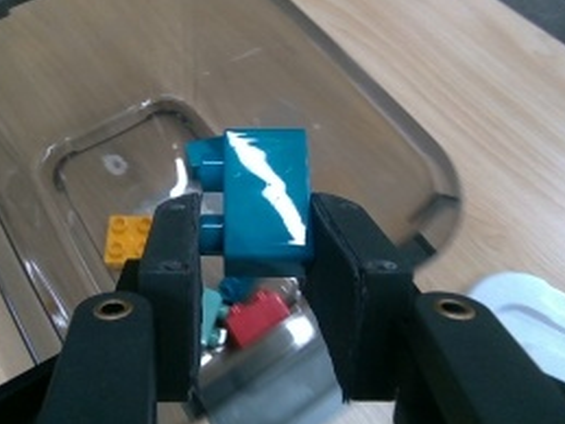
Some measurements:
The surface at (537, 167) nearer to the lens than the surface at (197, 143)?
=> No
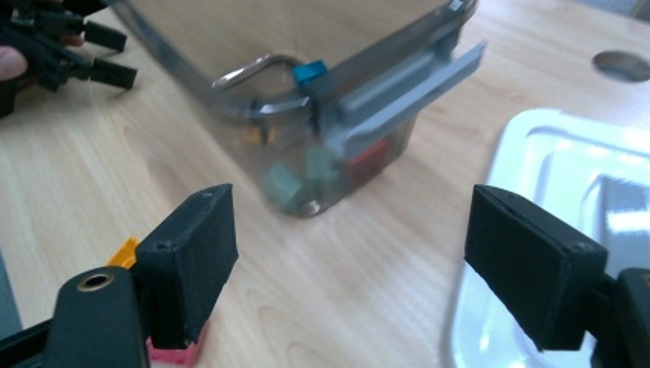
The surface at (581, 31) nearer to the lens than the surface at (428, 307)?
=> No
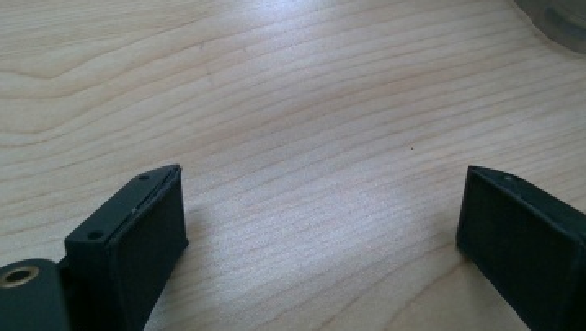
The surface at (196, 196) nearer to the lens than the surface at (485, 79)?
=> Yes
